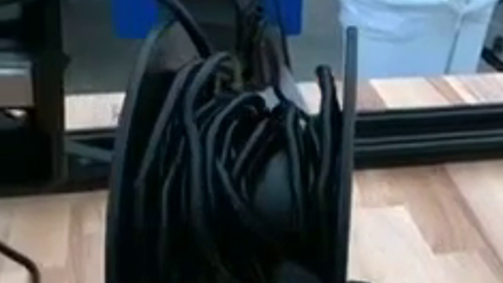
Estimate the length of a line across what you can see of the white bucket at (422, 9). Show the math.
True size ≈ 37.7 cm
Opposite edges: (342, 13), (496, 6)
Size in the image = √((496 − 342)² + (13 − 6)²) = 154 px
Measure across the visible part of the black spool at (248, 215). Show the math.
True size ≈ 4.0 cm
Opposite edges: (110, 211), (350, 218)
Size in the image = √((350 − 110)² + (218 − 211)²) = 240 px
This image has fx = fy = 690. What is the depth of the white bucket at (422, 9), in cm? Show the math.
Depth = focal length × true size / size in the image = 690 × 37.7 / 154 = 168.9 cm
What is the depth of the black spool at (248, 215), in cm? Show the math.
Depth = focal length × true size / size in the image = 690 × 4.0 / 240 = 11.5 cm
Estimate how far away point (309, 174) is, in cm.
11.7
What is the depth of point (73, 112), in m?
0.680
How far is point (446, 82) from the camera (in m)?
0.771
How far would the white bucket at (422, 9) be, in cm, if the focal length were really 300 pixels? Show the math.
Depth = focal length × true size / size in the image = 300 × 37.7 / 154 = 73.4 cm
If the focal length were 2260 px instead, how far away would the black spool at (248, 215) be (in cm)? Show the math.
Depth = focal length × true size / size in the image = 2260 × 4.0 / 240 = 37.7 cm
